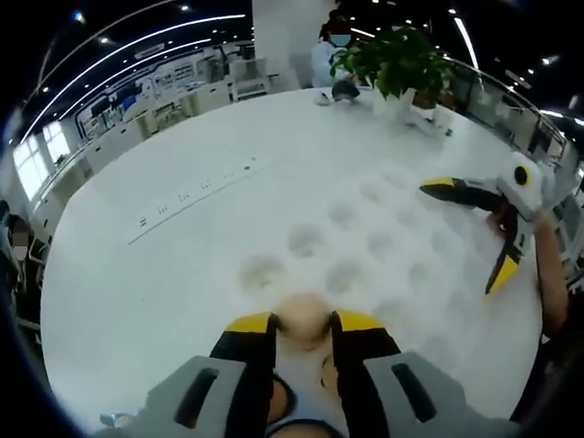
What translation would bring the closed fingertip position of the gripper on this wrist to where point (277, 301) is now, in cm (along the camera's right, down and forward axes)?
(-1.4, 0.9, 1.2)

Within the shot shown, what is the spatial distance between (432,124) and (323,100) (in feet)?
1.283

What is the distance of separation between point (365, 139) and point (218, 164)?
31.7cm

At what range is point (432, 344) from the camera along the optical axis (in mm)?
100

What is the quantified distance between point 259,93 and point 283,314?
8.950 ft

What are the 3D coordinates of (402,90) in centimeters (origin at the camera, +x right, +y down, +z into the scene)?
(29.5, -37.6, 39.6)

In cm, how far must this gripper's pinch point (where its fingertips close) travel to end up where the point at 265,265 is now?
4.4

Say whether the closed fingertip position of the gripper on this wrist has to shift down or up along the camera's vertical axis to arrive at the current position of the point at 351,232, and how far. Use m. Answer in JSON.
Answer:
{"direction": "up", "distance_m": 0.041}

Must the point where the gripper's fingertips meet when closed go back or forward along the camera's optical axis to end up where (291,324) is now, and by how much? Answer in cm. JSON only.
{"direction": "back", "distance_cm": 2.3}

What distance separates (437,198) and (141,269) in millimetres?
395

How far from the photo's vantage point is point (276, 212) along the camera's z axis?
0.240 m

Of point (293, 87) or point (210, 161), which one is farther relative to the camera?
point (293, 87)

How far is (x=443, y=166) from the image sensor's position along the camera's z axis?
32.4 cm

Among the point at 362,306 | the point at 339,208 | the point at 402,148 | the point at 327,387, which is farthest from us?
the point at 402,148

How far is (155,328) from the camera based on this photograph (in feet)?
0.446

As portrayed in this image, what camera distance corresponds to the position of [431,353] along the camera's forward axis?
0.095m

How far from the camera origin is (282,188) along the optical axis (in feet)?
0.894

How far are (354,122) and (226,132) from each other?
1.142ft

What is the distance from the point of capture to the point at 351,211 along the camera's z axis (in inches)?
7.79

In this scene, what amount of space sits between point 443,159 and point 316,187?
34.0 centimetres

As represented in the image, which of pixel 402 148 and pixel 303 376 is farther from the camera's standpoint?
pixel 402 148

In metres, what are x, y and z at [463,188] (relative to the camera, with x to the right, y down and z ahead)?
(0.212, -0.044, 0.180)

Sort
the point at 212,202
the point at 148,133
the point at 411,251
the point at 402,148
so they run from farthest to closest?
the point at 148,133 → the point at 402,148 → the point at 212,202 → the point at 411,251

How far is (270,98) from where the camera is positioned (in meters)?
0.732

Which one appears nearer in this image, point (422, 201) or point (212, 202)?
point (422, 201)

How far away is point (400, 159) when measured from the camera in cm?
33.2

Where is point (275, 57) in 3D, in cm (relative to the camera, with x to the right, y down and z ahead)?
(-34.8, -235.7, 200.1)
